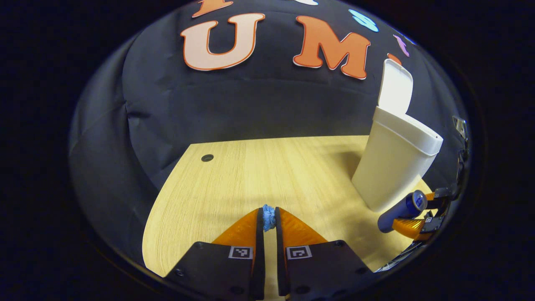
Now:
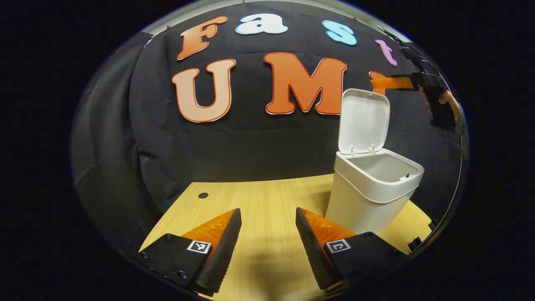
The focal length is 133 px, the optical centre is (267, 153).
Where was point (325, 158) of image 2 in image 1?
[339, 118]
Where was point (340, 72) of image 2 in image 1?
[365, 46]
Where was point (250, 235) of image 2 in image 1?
[280, 202]
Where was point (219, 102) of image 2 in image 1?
[239, 48]
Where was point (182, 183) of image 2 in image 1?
[179, 146]
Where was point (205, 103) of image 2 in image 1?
[220, 50]
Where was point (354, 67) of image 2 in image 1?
[376, 46]
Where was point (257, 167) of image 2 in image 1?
[272, 122]
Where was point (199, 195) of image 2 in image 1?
[202, 159]
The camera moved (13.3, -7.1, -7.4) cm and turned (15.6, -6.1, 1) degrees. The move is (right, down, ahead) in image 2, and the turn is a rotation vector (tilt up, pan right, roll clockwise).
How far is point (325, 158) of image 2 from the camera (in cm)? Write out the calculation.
In image 1: (339, 118)
Lens distortion: too large to triangulate
Depth by eye ≈ 64.6 cm
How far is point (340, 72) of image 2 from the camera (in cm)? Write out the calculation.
In image 1: (365, 46)
Lens distortion: too large to triangulate
Depth by eye ≈ 43.3 cm
